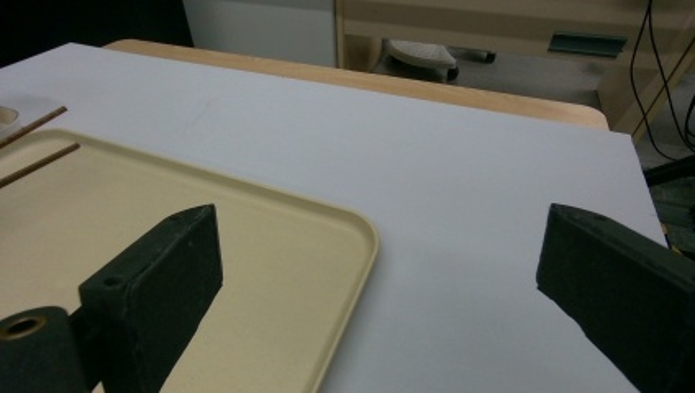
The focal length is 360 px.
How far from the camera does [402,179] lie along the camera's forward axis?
0.311 metres

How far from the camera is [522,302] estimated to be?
22.1cm

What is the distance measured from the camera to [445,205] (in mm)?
286

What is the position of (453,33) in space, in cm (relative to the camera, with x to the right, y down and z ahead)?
(39.3, -60.0, 131.0)

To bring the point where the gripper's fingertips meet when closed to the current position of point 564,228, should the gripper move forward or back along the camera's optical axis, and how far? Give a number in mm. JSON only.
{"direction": "back", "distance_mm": 27}

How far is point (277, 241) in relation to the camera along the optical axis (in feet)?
0.847

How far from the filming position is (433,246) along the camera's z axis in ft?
0.837

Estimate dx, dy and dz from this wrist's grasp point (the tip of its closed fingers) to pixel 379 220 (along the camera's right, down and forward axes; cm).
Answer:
(1.6, 1.2, 16.3)

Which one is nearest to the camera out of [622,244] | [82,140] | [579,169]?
[622,244]

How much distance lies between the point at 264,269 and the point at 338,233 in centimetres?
5.9

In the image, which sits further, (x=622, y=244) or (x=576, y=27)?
(x=576, y=27)

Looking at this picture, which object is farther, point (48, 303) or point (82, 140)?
point (82, 140)

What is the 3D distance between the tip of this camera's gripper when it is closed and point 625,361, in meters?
0.068

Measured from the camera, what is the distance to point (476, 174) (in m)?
0.314

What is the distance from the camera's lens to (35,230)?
0.886 ft

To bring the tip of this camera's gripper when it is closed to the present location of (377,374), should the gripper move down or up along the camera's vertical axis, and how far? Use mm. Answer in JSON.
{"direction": "down", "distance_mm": 90}

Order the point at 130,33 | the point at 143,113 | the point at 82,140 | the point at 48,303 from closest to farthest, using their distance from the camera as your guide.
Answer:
the point at 48,303 → the point at 82,140 → the point at 143,113 → the point at 130,33

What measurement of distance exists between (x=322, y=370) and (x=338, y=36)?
1.474m

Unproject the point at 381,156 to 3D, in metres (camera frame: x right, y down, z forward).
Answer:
(0.032, -0.037, 0.335)

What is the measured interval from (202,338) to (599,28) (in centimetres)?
142.4

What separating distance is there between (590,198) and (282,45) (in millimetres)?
1512

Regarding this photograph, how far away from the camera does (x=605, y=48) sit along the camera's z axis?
1.157m

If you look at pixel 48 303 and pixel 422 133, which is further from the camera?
pixel 422 133

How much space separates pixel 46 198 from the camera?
11.64 inches

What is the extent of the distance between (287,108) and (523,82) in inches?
67.42

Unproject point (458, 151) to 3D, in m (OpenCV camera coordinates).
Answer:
(0.106, -0.042, 0.339)

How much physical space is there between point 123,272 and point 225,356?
0.515ft
